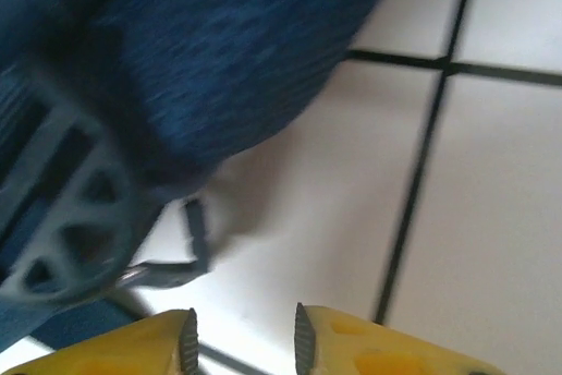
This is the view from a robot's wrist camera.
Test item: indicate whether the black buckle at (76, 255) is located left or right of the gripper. left
